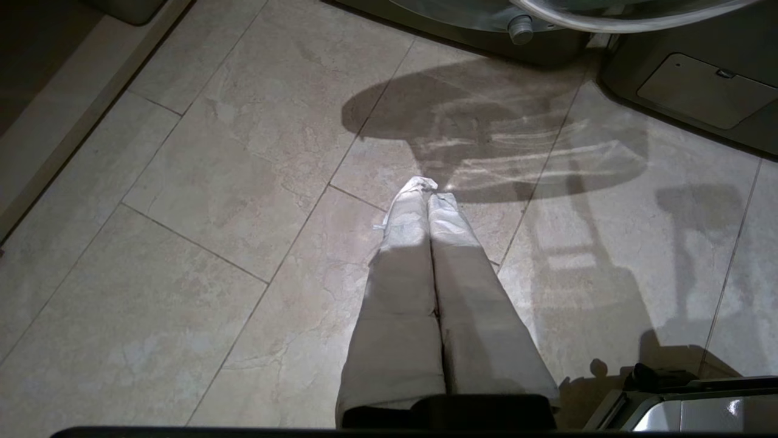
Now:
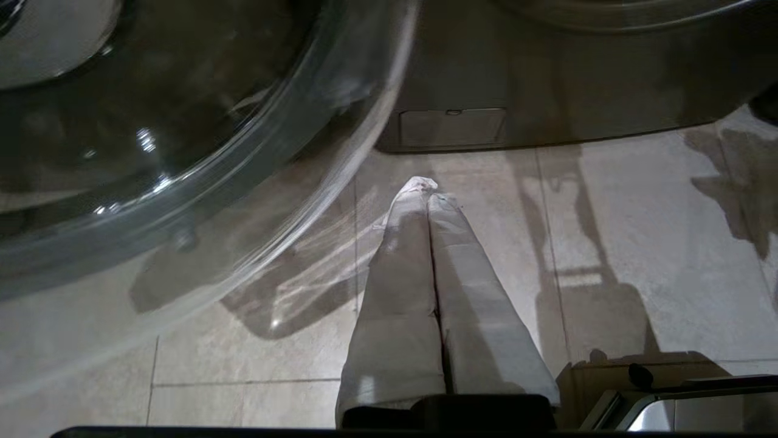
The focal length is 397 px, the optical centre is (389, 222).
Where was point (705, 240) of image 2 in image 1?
out of view
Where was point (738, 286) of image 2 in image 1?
out of view
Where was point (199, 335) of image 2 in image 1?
[295, 234]
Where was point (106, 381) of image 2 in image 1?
[206, 252]
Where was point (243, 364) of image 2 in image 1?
[330, 269]
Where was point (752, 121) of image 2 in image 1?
out of view
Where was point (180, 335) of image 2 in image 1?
[278, 229]
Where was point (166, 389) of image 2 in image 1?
[257, 274]
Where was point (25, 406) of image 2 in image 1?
[136, 255]
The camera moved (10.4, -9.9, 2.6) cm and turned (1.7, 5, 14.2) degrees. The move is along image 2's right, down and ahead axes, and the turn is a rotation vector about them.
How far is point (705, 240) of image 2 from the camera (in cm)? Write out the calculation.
Same point in image 1: out of view, so can't triangulate
Depth by eye ~ 67.6 cm
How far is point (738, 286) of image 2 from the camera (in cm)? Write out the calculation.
Same point in image 1: out of view, so can't triangulate
Depth by eye ~ 65.1 cm
